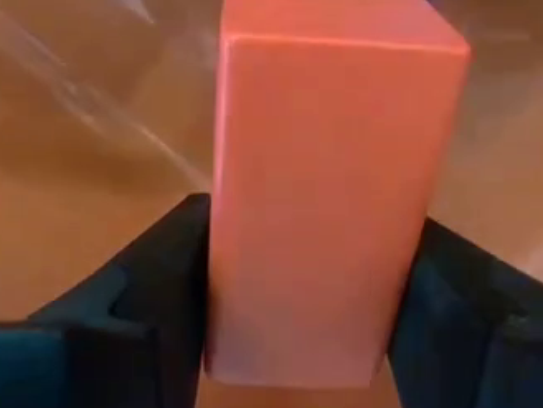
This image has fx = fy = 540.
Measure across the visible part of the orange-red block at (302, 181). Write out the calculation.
Real size ≈ 3.0 cm
Edge pixels: (215, 176), (431, 190)
Size in pixels = √((431 − 215)² + (190 − 176)²) = 216 px
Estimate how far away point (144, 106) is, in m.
0.138
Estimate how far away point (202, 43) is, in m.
0.129
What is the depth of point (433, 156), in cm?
7.1
